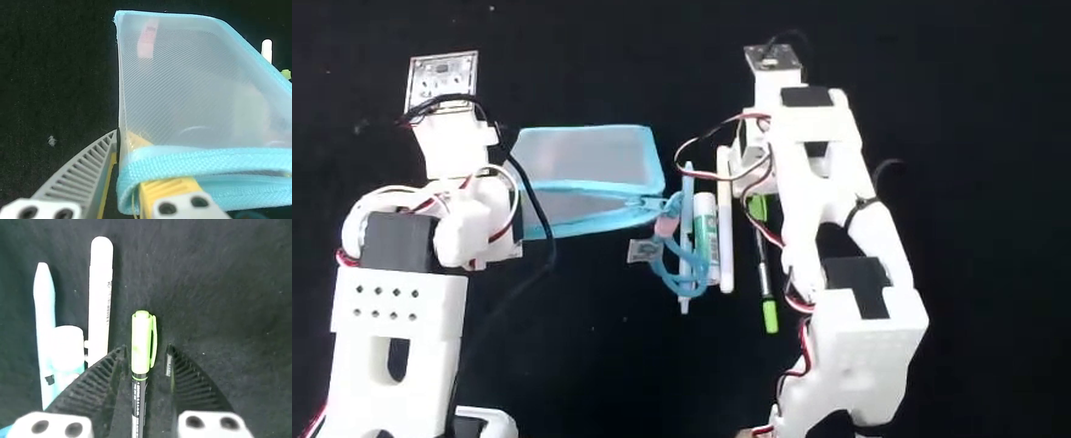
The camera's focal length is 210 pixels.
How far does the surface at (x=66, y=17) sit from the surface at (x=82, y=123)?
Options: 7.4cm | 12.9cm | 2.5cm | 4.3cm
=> 12.9cm
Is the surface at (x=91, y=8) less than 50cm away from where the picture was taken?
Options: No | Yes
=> Yes
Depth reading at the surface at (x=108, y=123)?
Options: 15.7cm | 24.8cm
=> 24.8cm
